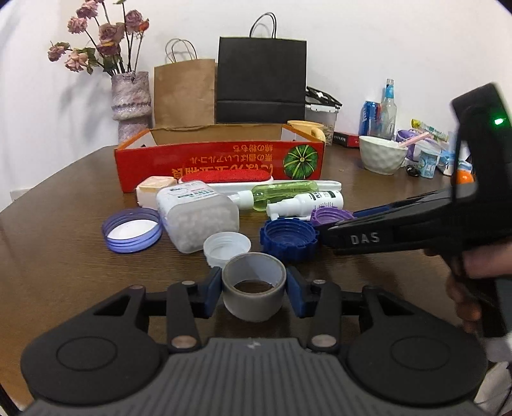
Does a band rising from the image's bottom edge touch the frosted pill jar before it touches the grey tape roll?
no
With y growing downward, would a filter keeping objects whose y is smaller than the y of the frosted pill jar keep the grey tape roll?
no
